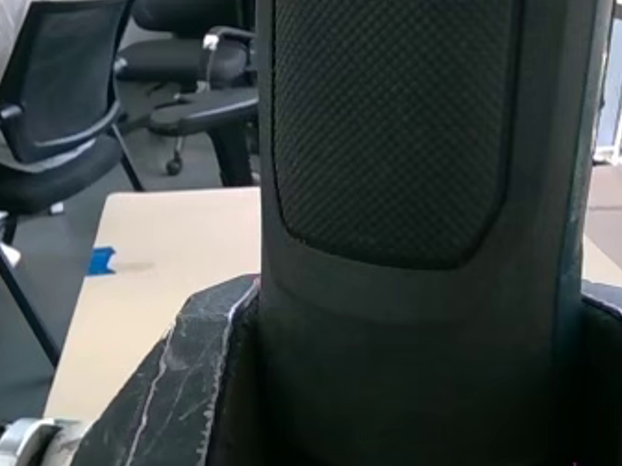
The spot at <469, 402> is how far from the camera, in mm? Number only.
71
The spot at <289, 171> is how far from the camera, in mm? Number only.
69
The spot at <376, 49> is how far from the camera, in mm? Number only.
61
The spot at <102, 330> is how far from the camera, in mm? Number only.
472
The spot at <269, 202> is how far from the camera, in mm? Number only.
72
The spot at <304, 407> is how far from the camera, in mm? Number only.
77
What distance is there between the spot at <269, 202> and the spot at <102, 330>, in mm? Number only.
425
